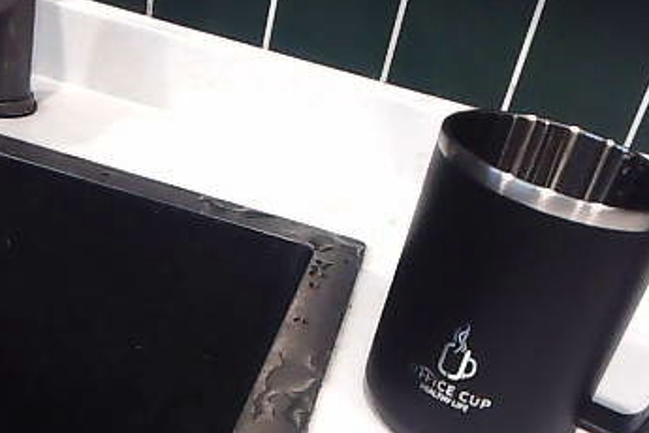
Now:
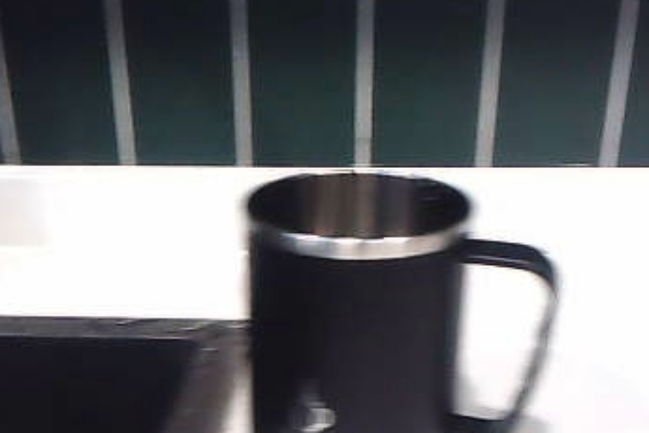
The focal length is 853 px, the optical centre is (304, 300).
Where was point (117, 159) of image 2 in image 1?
[261, 40]
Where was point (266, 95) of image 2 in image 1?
[430, 14]
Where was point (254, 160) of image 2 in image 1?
[391, 79]
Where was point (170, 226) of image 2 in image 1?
[292, 124]
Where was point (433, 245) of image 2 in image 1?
[636, 224]
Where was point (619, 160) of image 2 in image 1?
out of view
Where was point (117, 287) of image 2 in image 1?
[230, 171]
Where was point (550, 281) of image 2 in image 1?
out of view
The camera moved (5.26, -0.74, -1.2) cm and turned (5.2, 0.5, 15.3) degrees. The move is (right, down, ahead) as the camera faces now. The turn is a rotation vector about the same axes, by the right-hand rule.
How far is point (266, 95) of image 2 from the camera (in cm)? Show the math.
In image 1: (430, 14)
Lens distortion: small
With the camera's turn undone = (430, 14) rotated by (-5.2, -0.5, -15.3) degrees = (352, 76)
Parallax in x = 352 - 266 = 86 px
Pixels from centre = 352 - 304 = 48 px
Depth = (focal length × move right - pixels from centre × move ahead) / parallax = (853 × 5.26 - 48 × (-1.2)) / 86 = (4486.78 - (-57.6)) / 86 = 4544.38 / 86 = 52.8 cm
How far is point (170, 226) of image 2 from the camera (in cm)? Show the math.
In image 1: (292, 124)
Lens distortion: small
With the camera's turn undone = (292, 124) rotated by (-5.2, -0.5, -15.3) degrees = (250, 213)
Parallax in x = 250 - 170 = 80 px
Pixels from centre = 250 - 304 = -54 px
Depth = (focal length × move right - pixels from centre × move ahead) / parallax = (853 × 5.26 - (-54) × (-1.2)) / 80 = (4486.78 - 64.8) / 80 = 4421.98 / 80 = 55.3 cm
